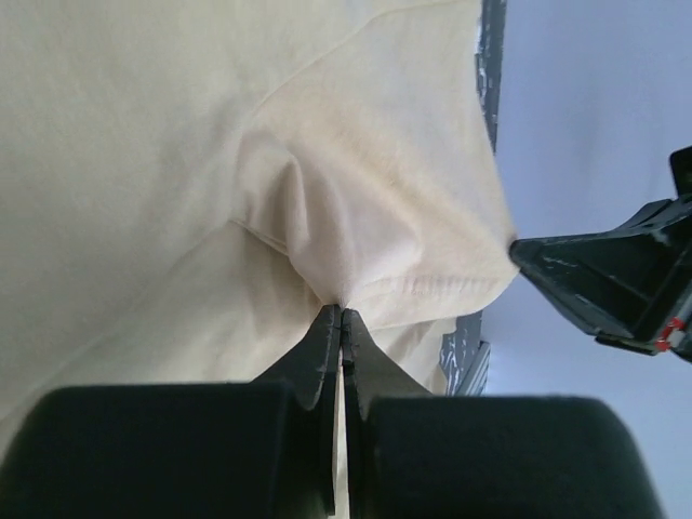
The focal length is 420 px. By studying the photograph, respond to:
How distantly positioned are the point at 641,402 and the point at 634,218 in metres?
0.40

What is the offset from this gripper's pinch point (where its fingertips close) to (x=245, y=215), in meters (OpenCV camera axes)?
(-0.035, -0.037, 0.004)

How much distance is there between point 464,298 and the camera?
0.749ft

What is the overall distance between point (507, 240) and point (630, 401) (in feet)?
1.56

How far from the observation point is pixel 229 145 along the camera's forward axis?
0.463ft

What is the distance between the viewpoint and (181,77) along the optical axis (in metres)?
0.12

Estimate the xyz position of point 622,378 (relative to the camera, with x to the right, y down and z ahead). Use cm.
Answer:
(36.5, 15.3, 55.4)

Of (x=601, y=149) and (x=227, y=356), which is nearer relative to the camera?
(x=227, y=356)

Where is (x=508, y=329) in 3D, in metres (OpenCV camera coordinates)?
(0.238, 0.097, 0.621)

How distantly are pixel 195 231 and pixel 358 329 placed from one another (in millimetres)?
63

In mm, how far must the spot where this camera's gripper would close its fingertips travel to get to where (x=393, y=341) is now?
160

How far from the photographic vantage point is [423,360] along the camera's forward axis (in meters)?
0.37

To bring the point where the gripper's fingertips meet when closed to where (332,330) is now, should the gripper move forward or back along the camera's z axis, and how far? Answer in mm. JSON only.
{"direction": "back", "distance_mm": 33}

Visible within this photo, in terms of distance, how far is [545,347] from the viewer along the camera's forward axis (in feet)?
1.98

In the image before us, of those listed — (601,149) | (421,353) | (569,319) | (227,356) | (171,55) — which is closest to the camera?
(171,55)

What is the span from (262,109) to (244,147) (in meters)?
0.02

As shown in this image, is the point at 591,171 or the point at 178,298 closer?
the point at 178,298

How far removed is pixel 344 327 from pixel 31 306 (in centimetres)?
7.9

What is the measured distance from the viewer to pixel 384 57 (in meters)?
0.20

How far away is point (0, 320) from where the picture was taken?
96 mm

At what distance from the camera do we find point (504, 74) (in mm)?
448

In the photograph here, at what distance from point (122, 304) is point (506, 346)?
2.018 feet

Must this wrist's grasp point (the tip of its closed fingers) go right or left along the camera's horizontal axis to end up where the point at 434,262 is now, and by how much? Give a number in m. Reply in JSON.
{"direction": "right", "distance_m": 0.046}

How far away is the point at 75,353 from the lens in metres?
0.11

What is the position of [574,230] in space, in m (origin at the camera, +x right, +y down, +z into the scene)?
(0.268, -0.039, 0.494)

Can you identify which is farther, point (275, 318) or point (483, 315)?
point (483, 315)

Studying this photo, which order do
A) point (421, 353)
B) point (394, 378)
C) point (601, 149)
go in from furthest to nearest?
point (601, 149)
point (421, 353)
point (394, 378)
